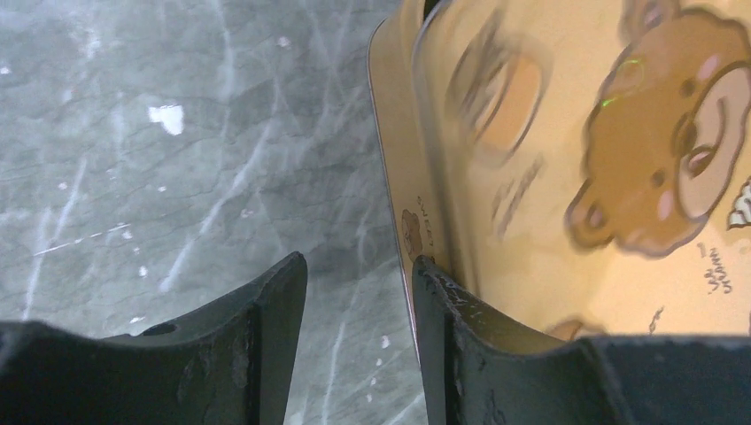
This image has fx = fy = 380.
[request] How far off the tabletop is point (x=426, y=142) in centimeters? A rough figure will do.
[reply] ~5 cm.
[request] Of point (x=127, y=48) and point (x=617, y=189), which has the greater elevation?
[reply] Point (x=617, y=189).
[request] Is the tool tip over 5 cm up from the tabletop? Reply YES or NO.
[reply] NO.
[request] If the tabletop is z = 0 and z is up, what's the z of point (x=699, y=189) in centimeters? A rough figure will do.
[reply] ~6 cm.
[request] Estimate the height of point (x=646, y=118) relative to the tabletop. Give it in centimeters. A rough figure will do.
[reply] ~6 cm.
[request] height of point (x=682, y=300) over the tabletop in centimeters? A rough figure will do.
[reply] ~6 cm.
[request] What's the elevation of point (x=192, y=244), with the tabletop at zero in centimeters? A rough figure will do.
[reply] ~0 cm.
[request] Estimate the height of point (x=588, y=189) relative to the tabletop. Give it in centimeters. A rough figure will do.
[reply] ~6 cm.
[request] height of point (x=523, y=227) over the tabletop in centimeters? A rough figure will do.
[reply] ~6 cm.
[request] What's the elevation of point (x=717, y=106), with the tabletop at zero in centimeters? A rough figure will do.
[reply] ~6 cm.
